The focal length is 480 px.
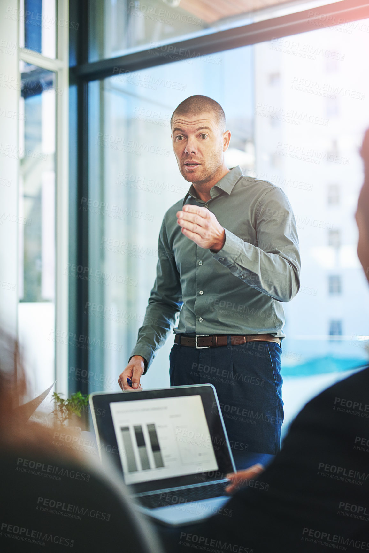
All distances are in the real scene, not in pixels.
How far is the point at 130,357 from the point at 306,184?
1.71 meters

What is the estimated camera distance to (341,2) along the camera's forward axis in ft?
8.11

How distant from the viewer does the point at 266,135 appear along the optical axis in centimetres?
306

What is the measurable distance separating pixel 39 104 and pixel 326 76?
1.96m

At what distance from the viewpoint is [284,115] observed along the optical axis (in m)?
2.88

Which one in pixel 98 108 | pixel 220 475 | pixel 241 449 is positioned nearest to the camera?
pixel 220 475

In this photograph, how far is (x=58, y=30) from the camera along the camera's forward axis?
348cm

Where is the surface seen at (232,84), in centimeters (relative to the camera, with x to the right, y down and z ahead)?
(31, -123, 305)

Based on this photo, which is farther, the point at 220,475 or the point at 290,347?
the point at 290,347

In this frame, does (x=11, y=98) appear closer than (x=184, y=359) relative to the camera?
No

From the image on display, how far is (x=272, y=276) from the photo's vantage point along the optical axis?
140 cm

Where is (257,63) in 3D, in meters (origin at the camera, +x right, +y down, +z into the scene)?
(0.46, -1.33, 2.97)

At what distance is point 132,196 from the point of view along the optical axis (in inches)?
137

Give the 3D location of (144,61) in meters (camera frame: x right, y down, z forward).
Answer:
(-0.28, -1.47, 3.28)

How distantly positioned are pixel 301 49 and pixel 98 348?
7.81 feet

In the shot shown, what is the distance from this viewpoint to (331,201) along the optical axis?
2869 millimetres

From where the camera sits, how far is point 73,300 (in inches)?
138

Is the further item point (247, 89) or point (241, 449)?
point (247, 89)

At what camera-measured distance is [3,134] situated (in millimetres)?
3141

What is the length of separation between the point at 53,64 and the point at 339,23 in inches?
78.6

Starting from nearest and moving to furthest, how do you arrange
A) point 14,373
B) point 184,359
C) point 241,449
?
point 14,373, point 241,449, point 184,359

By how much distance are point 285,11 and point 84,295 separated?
2.27 meters

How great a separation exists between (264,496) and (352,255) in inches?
100
